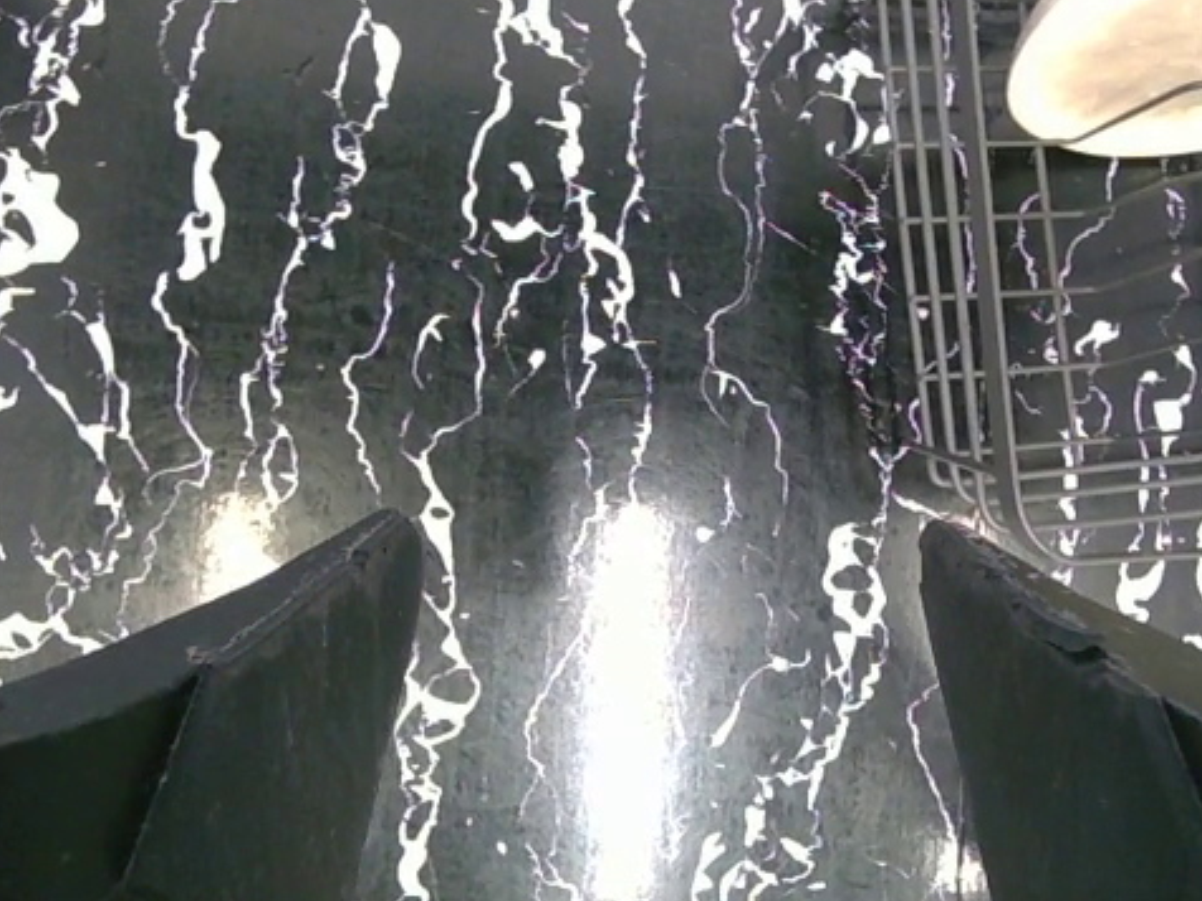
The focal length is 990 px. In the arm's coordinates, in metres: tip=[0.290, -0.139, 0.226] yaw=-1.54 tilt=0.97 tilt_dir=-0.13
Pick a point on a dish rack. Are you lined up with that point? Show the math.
Dish rack: at (1092, 405)
Going straight down, the gripper lands at: (542, 512)
Error right in the picture ~ 0.228 m
Error up in the picture ~ 0.046 m
Picture right, in the arm's axes = (cos(yaw), sin(yaw)) = (cos(-1.54), sin(-1.54)) = (0.031, -1.000)
Picture up, in the arm's axes = (-sin(yaw), cos(yaw)) = (1.000, 0.031)
Move = error right * picture right + error up * picture up = 0.228 * (0.031, -1.000) + 0.046 * (1.000, 0.031) = (0.053, -0.227) m
Target = tip + move = (0.290, -0.139) + (0.053, -0.227) = (0.343, -0.366) m
Distance to move = sqrt(0.053**2 + (-0.227)**2) = 0.233 m
Lined up (within 0.02 m)? 0.233 >= 0.02, so no
